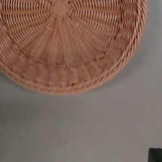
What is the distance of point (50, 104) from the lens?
561 millimetres

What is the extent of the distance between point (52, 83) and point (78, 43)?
0.285 feet

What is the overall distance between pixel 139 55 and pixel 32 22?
0.686ft

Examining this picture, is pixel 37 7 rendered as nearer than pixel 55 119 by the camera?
Yes

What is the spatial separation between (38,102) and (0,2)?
0.203 metres

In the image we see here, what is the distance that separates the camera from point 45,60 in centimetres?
52.3

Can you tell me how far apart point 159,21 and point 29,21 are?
0.239 meters

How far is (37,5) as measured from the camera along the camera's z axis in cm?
50.0

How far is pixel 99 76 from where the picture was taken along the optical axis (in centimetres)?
48.5

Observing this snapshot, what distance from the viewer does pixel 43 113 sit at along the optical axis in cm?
56.6

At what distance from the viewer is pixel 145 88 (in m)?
0.543

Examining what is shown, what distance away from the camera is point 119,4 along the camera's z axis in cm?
48.7

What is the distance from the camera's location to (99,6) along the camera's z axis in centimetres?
49.2

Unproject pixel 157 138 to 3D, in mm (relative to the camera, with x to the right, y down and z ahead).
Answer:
(155, 116, 570)

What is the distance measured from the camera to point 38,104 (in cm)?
56.2

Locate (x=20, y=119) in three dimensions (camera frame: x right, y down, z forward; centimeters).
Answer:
(-12.2, 7.7, 57.2)

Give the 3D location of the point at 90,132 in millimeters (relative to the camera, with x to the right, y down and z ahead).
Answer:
(19, 104, 573)

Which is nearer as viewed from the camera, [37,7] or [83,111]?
[37,7]

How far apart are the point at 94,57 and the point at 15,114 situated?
19.9 cm

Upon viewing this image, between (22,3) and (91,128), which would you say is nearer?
(22,3)

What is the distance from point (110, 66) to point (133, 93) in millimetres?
98
